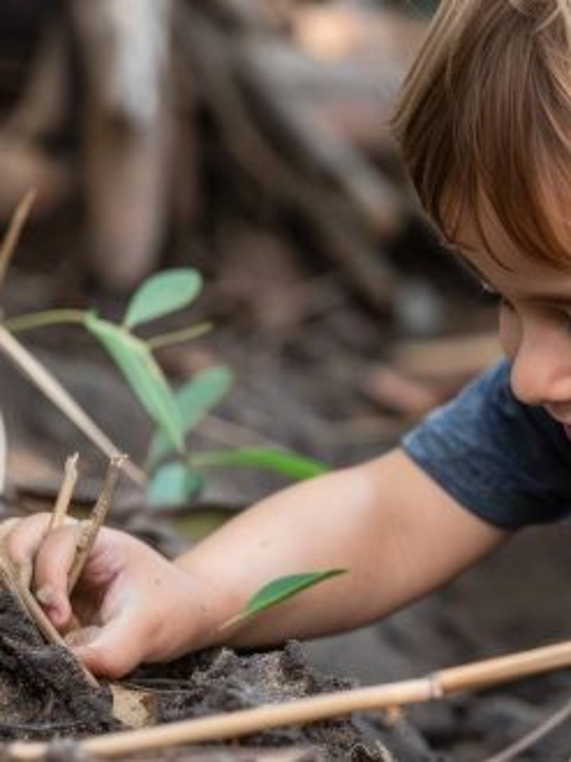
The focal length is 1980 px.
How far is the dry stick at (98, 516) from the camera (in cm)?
190.1
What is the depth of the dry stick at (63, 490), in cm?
189.8
